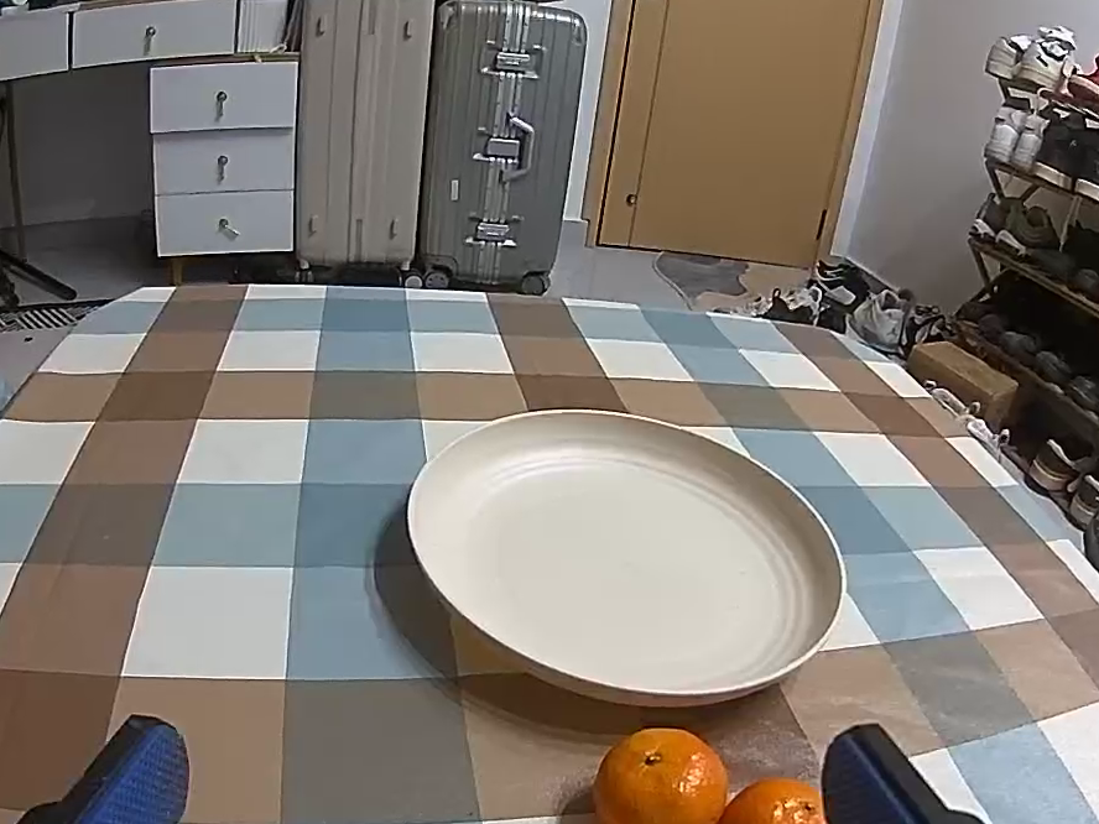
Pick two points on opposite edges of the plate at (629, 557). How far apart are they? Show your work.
Real size ≈ 22.0 cm
Opposite edges: (416, 482), (829, 632)
Size in pixels = √((829 - 416)² + (632 - 482)²) = 439 px
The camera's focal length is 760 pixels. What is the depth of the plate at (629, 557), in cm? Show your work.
Distance from the camera = focal length · real size / size in pixels = 760 · 22.0 / 439 = 38.1 cm
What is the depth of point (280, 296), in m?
0.643
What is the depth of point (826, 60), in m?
2.400
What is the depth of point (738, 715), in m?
0.318
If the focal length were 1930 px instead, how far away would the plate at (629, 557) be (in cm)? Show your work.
Distance from the camera = focal length · real size / size in pixels = 1930 · 22.0 / 439 = 96.7 cm
